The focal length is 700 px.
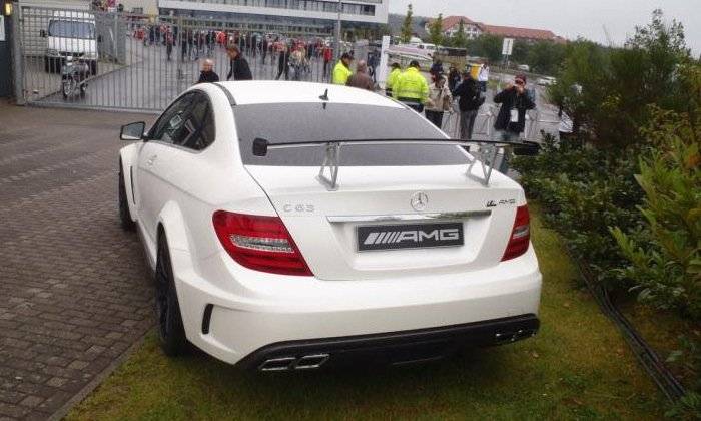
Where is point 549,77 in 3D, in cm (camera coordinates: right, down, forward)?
(266, -177, 932)

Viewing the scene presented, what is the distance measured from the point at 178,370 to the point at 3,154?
27.3 ft

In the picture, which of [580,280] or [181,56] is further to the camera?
[181,56]

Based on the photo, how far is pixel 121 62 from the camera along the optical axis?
69.1ft

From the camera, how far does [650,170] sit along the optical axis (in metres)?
2.67

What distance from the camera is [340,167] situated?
3.49 meters

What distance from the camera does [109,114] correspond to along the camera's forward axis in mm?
17359

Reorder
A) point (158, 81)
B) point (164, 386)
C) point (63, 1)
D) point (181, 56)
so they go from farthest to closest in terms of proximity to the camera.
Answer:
point (63, 1) → point (158, 81) → point (181, 56) → point (164, 386)

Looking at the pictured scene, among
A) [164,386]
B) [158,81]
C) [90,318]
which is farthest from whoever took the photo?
[158,81]

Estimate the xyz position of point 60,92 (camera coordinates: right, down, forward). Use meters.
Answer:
(-7.68, -3.12, 18.48)

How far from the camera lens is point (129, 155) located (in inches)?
246

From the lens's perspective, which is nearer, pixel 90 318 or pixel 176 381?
pixel 176 381

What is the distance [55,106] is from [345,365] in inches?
657

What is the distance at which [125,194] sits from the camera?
6340 mm

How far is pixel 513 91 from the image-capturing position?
34.0 ft

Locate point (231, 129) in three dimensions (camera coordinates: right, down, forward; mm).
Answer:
(-654, -445, 3846)

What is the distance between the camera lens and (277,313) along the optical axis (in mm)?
3004

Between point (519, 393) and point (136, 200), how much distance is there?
3.26 metres

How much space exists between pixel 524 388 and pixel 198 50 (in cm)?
1675

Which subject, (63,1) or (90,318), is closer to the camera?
(90,318)

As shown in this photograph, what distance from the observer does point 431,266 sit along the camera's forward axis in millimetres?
3285

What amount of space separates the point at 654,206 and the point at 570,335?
228 cm

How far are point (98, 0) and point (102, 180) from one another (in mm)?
43506
